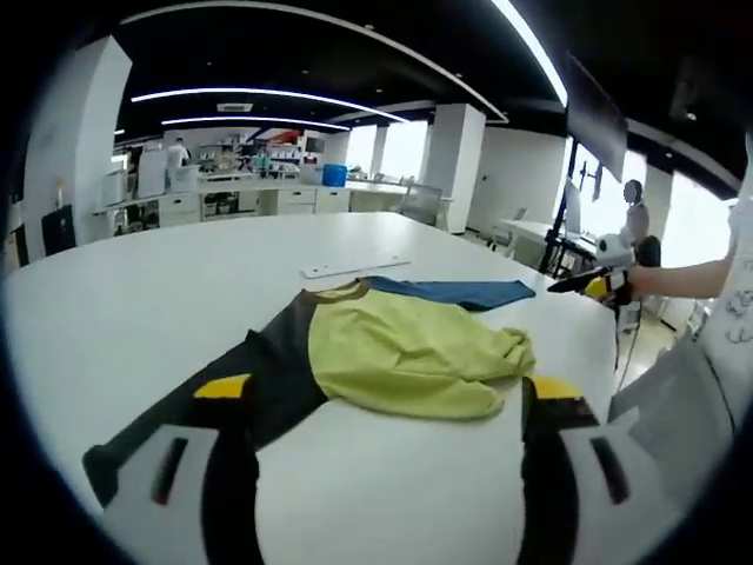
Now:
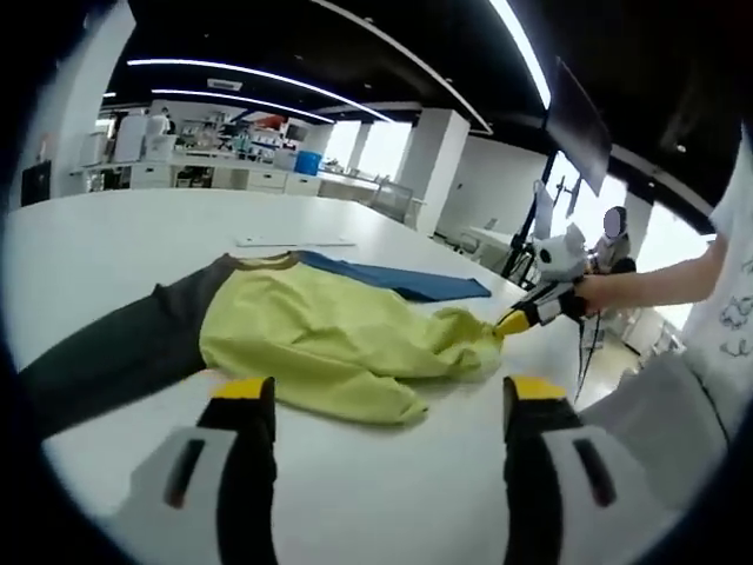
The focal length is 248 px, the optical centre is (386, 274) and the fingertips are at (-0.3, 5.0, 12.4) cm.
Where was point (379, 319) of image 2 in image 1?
[457, 335]
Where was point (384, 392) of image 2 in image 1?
[474, 394]
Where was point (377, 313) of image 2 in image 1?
[452, 329]
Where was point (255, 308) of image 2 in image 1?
[353, 340]
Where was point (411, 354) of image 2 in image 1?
[487, 361]
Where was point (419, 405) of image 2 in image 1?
[498, 399]
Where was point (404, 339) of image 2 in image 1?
[480, 349]
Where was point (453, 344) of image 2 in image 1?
[515, 347]
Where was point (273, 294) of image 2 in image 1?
[362, 324]
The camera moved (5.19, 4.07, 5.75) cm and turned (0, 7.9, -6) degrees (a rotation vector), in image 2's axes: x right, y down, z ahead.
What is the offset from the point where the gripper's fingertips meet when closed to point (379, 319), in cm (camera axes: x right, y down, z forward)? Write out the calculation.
Match in image 1: (457, 335)
Lens distortion: too large to triangulate
Depth by eye: about 31.8 cm
Right of the camera = (x - centre x) * depth / focal length = (379 - 386) * 31.8 / 248 = -0.9 cm
Down from the camera = (y - centre y) * depth / focal length = (319 - 274) * 31.8 / 248 = 5.8 cm
From the fingertips = (right, down, depth) - fingertips = (-0.9, 5.8, 31.8) - (-0.3, 5.0, 12.4) = (-0.6, 0.8, 19.4) cm
Between the fingers? no
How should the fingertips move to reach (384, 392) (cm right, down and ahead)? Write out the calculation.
Match in image 1: (474, 394)
Lens distortion: too large to triangulate
Depth by eye: about 19.8 cm
Right of the camera: about -0.2 cm
Down from the camera: about 10.2 cm
From the fingertips = (right, down, depth) - fingertips = (-0.2, 10.2, 19.8) - (-0.3, 5.0, 12.4) = (0.1, 5.2, 7.4) cm
Between the fingers? no
